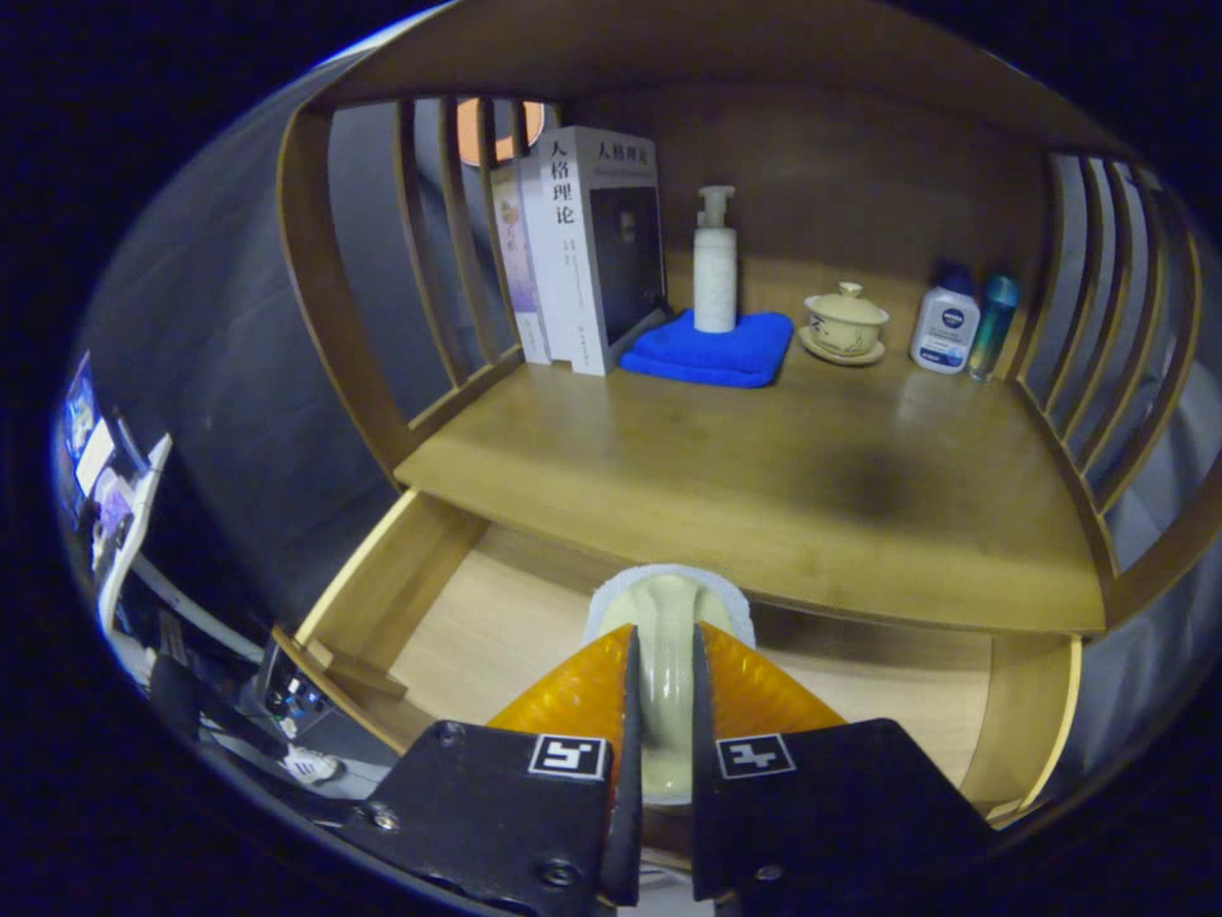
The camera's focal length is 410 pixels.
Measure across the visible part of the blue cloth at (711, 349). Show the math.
Actual size ≈ 14.5 cm
Endpoints: (630, 348), (786, 350)
Size in the image = √((786 − 630)² + (350 − 348)²) = 156 px
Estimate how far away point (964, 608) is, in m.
0.166
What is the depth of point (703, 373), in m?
0.346
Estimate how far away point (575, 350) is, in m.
0.363
